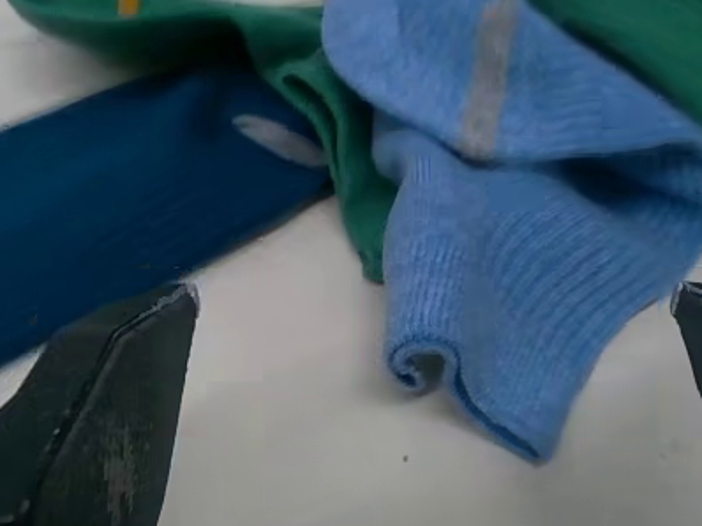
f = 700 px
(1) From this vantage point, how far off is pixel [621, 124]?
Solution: Maybe 16.1 cm.
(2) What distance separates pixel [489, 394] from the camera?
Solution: I'd estimate 13.6 cm.
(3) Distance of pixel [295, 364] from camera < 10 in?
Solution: yes
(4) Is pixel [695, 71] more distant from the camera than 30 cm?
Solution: no
